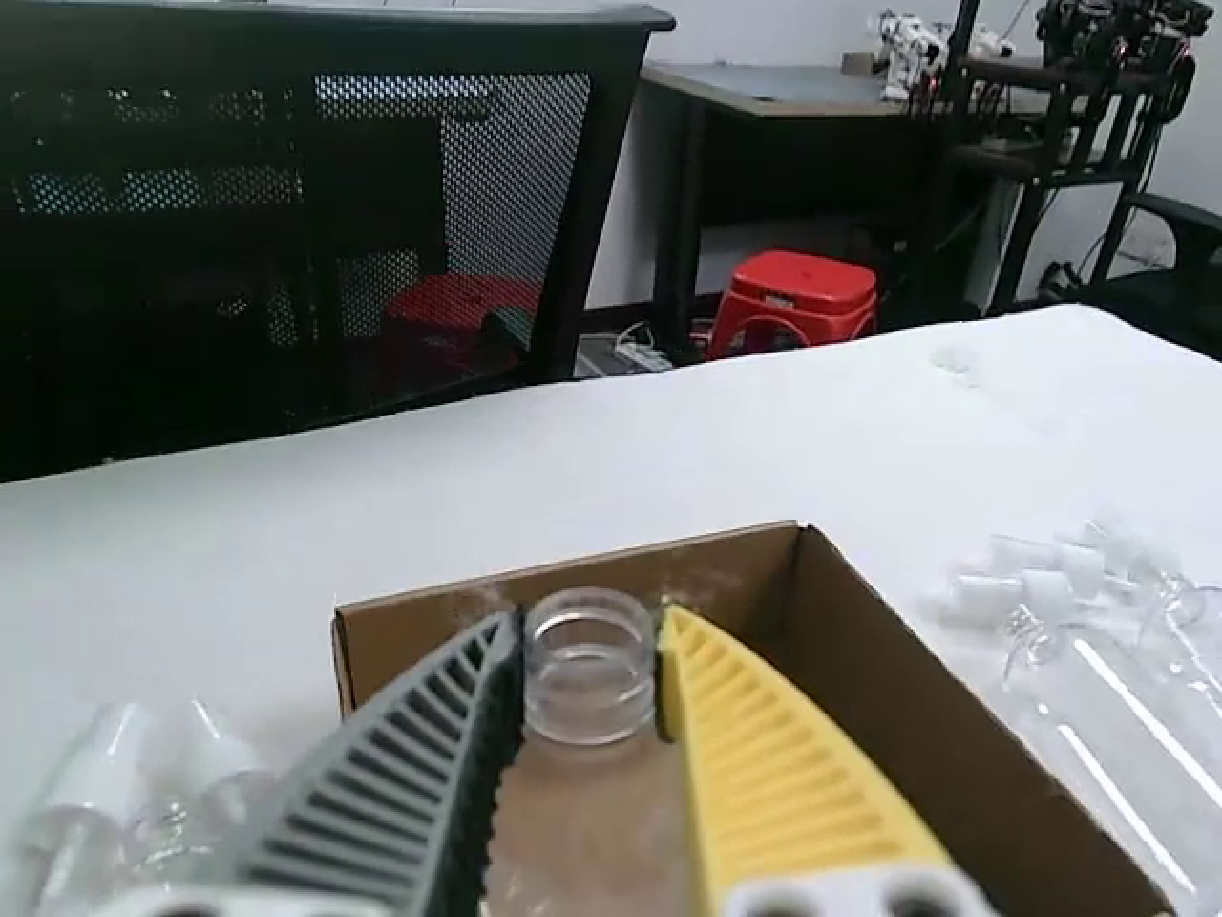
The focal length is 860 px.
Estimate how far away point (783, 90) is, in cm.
218.9
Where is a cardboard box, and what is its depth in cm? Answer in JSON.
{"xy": [774, 583], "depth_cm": 29.2}
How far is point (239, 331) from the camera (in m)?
0.547
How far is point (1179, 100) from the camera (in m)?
1.816
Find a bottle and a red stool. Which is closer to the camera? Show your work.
Bottle: at (592, 816), depth ≈ 26.2 cm
Red stool: at (812, 297), depth ≈ 185.9 cm
Compare the depths: 26.2 < 185.9
Answer: bottle
